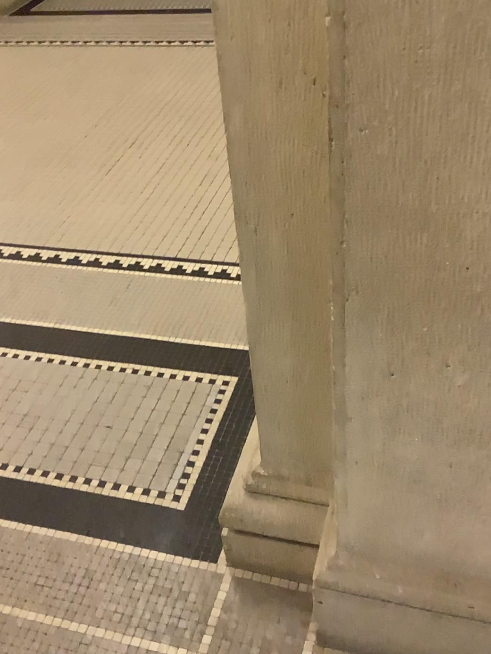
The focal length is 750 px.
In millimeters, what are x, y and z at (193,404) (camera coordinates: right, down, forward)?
(-142, 212, 2070)

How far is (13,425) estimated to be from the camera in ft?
6.78

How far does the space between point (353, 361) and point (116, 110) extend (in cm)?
305

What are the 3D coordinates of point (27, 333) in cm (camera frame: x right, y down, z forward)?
(-70, 2, 239)

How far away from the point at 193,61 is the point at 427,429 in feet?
11.9

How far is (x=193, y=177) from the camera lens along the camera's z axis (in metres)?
3.12

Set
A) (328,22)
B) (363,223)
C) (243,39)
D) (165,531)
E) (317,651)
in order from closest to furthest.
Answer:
1. (328,22)
2. (363,223)
3. (243,39)
4. (317,651)
5. (165,531)

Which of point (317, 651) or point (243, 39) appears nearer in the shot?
point (243, 39)

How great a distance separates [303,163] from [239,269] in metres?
0.24

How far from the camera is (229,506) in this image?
1.55 m

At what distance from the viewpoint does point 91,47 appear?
15.4ft

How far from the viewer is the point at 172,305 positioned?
2431mm

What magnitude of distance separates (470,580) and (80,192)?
2339 mm

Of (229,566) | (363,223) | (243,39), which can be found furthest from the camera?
(229,566)

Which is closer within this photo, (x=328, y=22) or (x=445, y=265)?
(x=328, y=22)

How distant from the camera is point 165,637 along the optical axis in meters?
1.54

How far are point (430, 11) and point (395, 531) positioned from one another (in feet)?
2.78

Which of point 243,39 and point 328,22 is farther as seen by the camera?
point 243,39

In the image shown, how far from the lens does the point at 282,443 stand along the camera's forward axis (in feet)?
4.79

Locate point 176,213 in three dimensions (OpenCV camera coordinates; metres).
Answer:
(-0.27, -0.44, 2.90)

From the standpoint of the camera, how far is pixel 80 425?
2.05m

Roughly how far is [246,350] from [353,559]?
0.43 metres

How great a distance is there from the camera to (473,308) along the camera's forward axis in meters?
0.96
